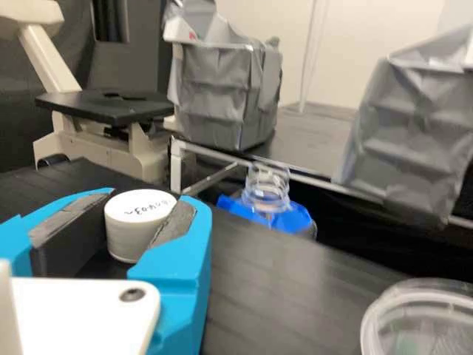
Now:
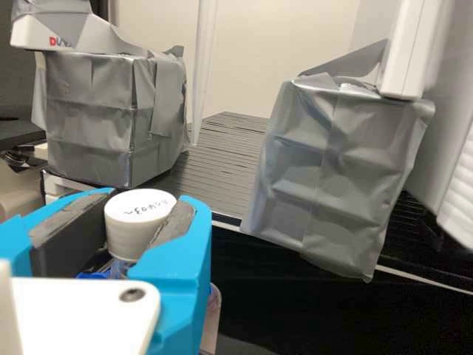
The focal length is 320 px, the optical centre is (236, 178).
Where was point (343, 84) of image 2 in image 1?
[431, 60]
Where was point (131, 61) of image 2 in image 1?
[251, 49]
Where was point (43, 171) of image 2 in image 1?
[172, 137]
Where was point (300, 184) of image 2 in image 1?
[388, 142]
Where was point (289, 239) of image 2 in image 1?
[374, 189]
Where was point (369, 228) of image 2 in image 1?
[447, 179]
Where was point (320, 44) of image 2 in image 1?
[402, 33]
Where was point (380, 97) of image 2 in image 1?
[463, 71]
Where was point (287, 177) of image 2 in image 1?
[377, 137]
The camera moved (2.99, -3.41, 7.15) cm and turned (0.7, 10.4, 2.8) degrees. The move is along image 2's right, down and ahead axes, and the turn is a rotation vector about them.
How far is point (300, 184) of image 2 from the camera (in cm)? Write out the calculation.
In image 1: (388, 142)
Lens distortion: small
With the camera's turn undone = (388, 142) rotated by (-0.7, -10.4, -2.8) degrees = (320, 143)
Shift in y = 143 - 184 = -41 px
Pixels from centre = 143 - 178 = -35 px
Depth = (focal length * move down - pixels from centre * move ahead) / shift = (320 * (-3.41) - (-35) * 7.15) / (-41) = (-1091.2 - (-250.25)) / (-41) = -840.95 / (-41) = 20.5 cm
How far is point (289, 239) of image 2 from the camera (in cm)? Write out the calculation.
In image 1: (374, 189)
Lens distortion: small
With the camera's turn undone = (374, 189) rotated by (-0.7, -10.4, -2.8) degrees = (310, 187)
Shift in y = 187 - 239 = -52 px
Pixels from centre = 187 - 178 = 9 px
Depth = (focal length * move down - pixels from centre * move ahead) / shift = (320 * (-3.41) - 9 * 7.15) / (-52) = (-1091.2 - 64.35) / (-52) = -1155.55 / (-52) = 22.2 cm
